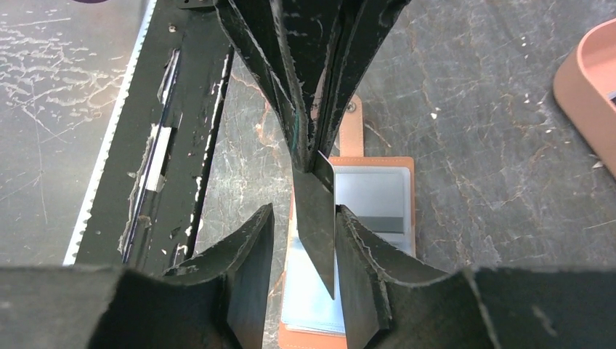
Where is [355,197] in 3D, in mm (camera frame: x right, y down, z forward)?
(40, 18, 257)

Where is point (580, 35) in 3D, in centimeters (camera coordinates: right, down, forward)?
(24.8, -12.7, 28.3)

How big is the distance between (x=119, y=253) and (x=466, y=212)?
30.9 centimetres

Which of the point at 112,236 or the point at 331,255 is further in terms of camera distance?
the point at 112,236

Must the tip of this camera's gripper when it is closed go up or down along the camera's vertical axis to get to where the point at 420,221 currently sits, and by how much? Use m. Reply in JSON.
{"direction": "down", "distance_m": 0.021}

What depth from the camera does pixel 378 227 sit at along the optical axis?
247mm

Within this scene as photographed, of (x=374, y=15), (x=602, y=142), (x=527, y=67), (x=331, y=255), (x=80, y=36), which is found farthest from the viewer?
(x=80, y=36)

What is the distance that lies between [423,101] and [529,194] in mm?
116

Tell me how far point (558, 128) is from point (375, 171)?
157 mm

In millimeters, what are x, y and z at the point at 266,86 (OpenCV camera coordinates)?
(-17, -38, 136)

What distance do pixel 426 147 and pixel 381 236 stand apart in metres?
0.091

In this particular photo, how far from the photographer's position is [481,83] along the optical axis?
0.285 metres

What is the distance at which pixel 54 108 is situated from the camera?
0.370 meters

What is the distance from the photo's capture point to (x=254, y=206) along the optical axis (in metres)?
0.287

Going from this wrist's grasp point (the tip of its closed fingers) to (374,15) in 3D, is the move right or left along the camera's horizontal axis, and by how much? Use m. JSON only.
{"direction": "right", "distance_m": 0.021}

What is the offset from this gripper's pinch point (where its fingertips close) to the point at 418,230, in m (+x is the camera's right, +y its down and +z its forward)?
(0.093, 0.028, 0.105)

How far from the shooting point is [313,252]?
0.586ft

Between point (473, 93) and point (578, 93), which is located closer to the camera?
point (578, 93)

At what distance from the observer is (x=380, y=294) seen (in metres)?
0.061

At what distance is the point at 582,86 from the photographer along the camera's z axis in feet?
0.761

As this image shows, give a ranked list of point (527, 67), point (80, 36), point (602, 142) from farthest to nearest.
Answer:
point (80, 36) → point (527, 67) → point (602, 142)

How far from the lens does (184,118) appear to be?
0.333 m

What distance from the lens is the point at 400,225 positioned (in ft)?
0.807

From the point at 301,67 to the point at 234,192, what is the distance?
0.217 metres

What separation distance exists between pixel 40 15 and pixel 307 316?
53.2cm

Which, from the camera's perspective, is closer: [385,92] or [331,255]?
[331,255]

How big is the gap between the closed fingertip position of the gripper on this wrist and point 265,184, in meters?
0.147
